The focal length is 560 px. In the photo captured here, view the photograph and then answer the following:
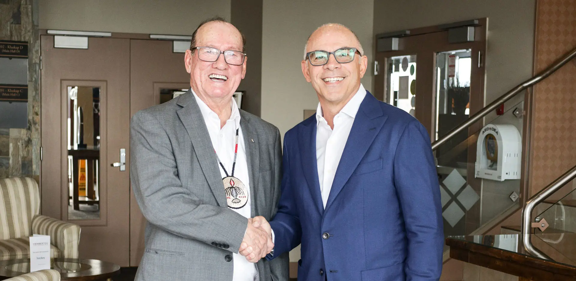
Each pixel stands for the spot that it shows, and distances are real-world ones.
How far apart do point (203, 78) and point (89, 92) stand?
4.42m

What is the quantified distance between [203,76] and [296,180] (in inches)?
20.9

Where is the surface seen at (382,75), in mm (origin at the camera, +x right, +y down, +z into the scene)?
(1020, -702, 5996)

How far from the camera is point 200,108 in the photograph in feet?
7.07

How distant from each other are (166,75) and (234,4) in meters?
1.12

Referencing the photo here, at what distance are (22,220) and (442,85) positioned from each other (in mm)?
4271

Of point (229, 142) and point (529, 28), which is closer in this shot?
point (229, 142)

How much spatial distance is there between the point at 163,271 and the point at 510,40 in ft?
12.0

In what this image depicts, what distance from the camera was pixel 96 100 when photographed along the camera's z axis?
20.1 ft

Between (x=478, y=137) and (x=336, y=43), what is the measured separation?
2.81m

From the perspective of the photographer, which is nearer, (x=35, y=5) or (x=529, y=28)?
(x=529, y=28)

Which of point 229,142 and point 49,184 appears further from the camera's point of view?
point 49,184

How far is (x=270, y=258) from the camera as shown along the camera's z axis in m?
2.14

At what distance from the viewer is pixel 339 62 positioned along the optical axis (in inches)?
81.0

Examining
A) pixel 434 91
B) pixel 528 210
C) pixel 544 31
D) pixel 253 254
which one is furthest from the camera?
pixel 434 91

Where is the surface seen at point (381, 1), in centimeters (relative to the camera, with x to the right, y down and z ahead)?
(101, -149, 597)

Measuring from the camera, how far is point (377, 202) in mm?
1895

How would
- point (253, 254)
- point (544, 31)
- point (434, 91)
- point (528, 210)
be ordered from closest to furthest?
1. point (253, 254)
2. point (528, 210)
3. point (544, 31)
4. point (434, 91)

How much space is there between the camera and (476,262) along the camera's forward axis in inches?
125

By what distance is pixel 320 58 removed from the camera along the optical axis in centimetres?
208

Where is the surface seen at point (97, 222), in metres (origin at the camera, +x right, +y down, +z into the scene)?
(-2.11, 0.91, 6.16)

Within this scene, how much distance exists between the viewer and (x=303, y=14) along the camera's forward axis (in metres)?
5.66

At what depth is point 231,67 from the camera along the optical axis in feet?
7.00
